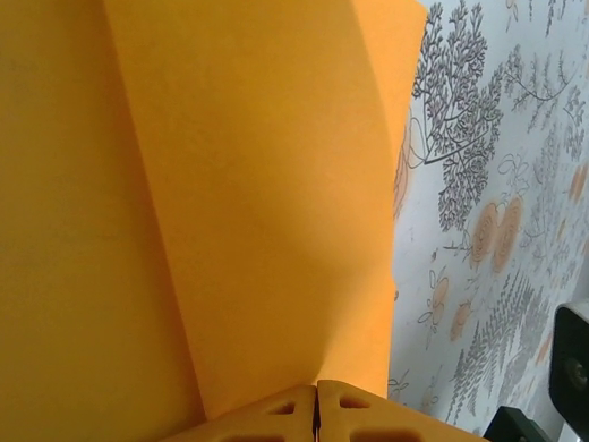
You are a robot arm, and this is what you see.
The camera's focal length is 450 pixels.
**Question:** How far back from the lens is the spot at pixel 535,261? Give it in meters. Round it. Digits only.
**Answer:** 0.30

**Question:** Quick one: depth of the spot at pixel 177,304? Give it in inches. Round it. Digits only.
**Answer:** 3

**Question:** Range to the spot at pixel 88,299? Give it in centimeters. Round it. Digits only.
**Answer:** 6

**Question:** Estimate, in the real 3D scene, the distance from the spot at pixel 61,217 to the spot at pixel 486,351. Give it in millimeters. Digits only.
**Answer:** 256

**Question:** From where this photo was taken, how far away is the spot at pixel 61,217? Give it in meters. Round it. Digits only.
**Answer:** 0.05

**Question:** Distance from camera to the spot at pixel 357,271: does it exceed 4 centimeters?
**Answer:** yep

